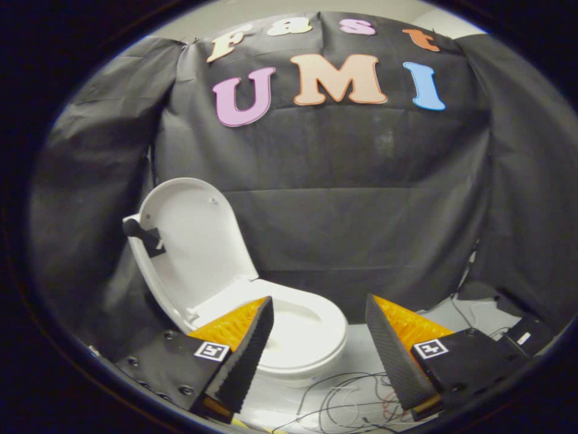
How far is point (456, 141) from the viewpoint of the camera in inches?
20.82

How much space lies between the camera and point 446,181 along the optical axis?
602 mm

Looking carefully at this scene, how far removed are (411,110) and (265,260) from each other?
3.125 feet

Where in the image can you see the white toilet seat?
(320, 328)

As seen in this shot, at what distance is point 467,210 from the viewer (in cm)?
58.1

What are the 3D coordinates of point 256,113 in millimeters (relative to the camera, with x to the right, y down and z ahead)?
(-144, -463, 667)

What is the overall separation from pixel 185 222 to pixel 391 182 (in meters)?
0.716

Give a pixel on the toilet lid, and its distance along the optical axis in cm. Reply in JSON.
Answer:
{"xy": [194, 241], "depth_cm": 53.6}

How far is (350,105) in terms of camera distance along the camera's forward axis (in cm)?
58.9

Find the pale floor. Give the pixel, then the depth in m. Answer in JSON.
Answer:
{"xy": [361, 355], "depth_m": 0.517}

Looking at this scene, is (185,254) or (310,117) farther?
(310,117)

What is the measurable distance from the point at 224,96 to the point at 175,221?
624 millimetres

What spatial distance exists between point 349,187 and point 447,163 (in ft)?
1.441

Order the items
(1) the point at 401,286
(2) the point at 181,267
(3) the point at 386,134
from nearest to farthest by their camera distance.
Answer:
(2) the point at 181,267
(3) the point at 386,134
(1) the point at 401,286

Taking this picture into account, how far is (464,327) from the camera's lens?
18.64 inches

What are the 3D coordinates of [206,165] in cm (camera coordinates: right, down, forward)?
(-36.9, -25.5, 78.4)

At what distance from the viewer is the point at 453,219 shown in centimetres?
60.5

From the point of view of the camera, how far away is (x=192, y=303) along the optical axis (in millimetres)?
468

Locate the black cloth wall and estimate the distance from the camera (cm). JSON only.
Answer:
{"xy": [355, 229], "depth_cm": 74.5}

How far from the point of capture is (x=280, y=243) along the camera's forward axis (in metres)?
0.831

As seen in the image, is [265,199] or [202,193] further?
[265,199]

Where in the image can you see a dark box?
(526, 334)
